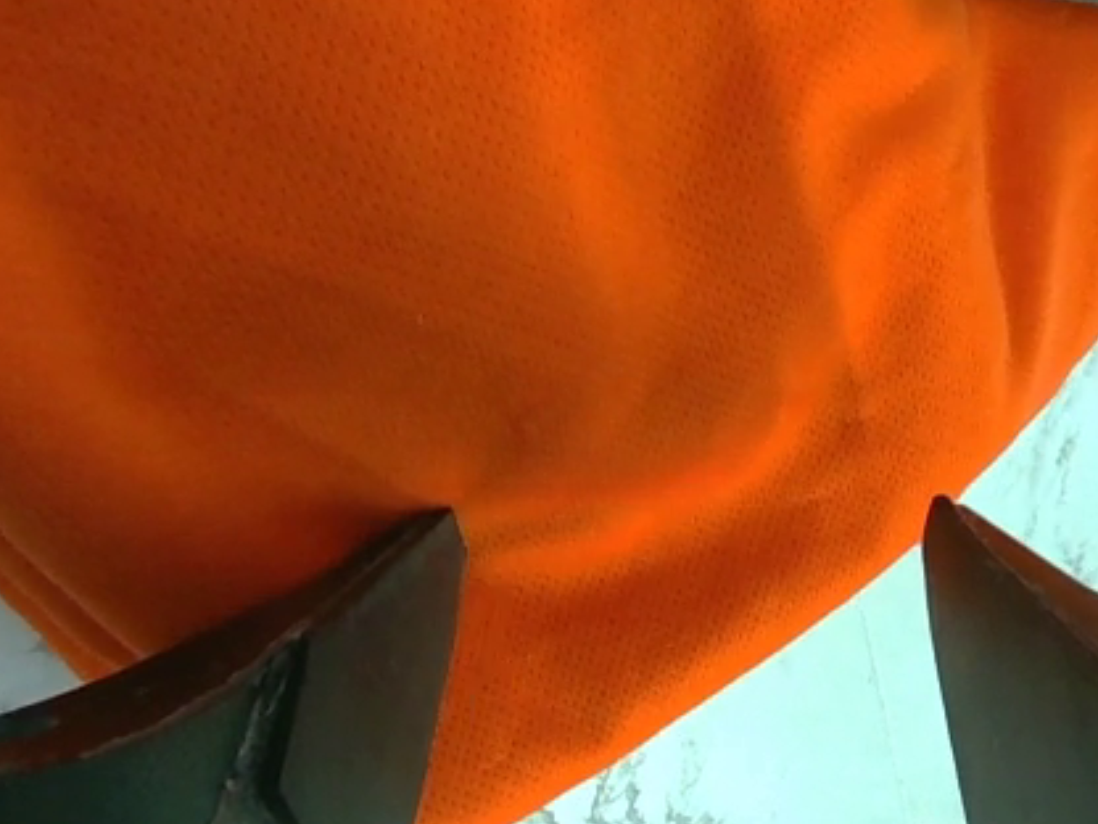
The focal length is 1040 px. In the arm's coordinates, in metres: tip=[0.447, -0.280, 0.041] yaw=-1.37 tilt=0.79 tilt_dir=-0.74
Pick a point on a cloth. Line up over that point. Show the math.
Cloth: pixel (494, 162)
Going straight down, the gripper lands at: (662, 517)
Offset right in the picture ≈ -0.022 m
Offset up in the picture ≈ 0.056 m
Picture right, in the arm's axes = (cos(yaw), sin(yaw)) = (cos(-1.37), sin(-1.37)) = (0.199, -0.980)
Picture up, in the arm's axes = (-sin(yaw), cos(yaw)) = (0.980, 0.199)
Move = offset right × picture right + offset up × picture up = -0.022 × (0.199, -0.980) + 0.056 × (0.980, 0.199) = (0.051, 0.033) m
Goal = tip + move = (0.447, -0.280) + (0.051, 0.033) = (0.498, -0.247) m
Distance to move = √(0.051² + 0.033²) = 0.061 m
Lined up to begin with (within 0.02 m)? 0.061 ≥ 0.02, so no
